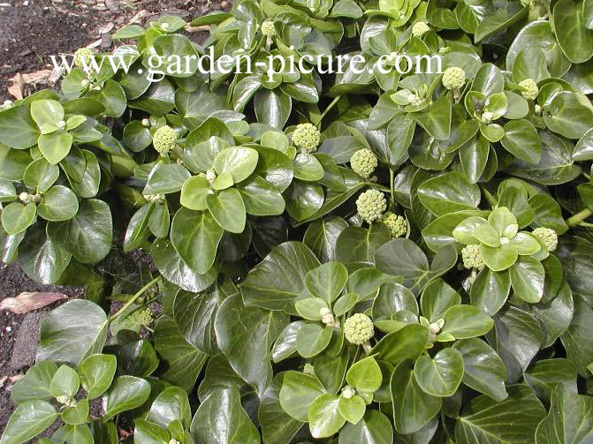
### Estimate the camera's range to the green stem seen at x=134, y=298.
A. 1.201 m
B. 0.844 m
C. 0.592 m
B

